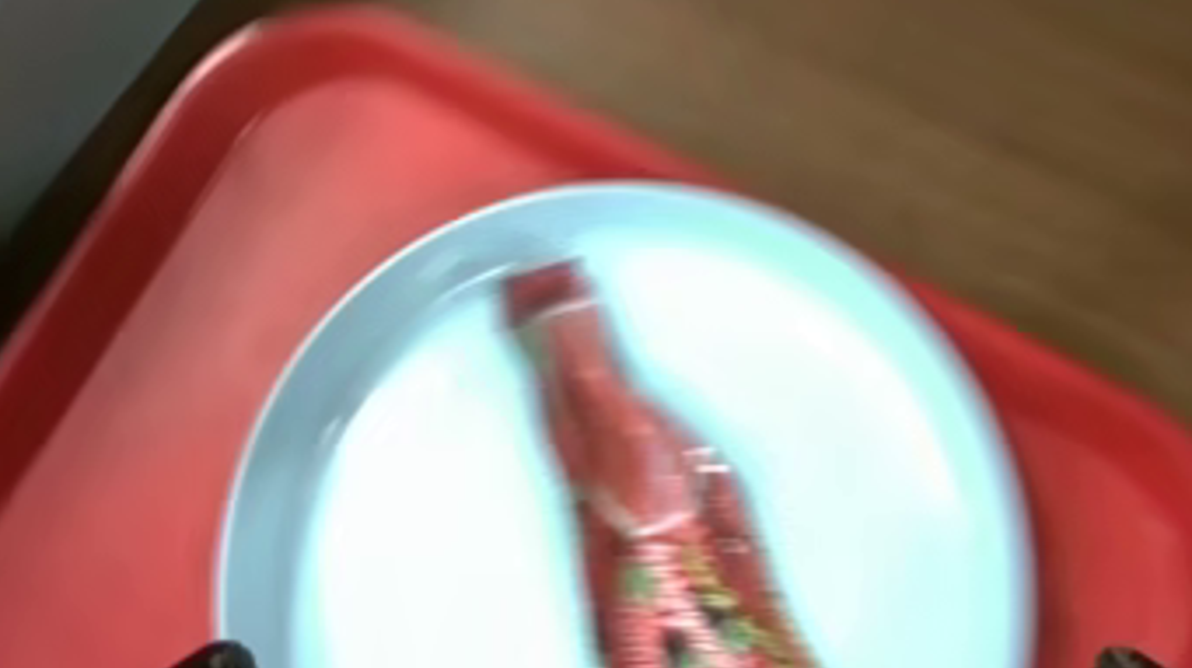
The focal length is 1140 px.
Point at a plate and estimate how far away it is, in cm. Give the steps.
Position in the image: (396, 582)
Edge pixels: (221, 552), (1025, 552)
Span in the image = 1025 − 221 = 804 px
Actual span ≈ 18.6 cm
Depth = focal length × actual span / span in the image = 1140 × 18.6 / 804 = 26.4 cm
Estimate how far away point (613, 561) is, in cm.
26.9
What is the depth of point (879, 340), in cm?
26.8
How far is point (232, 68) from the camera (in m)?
0.30
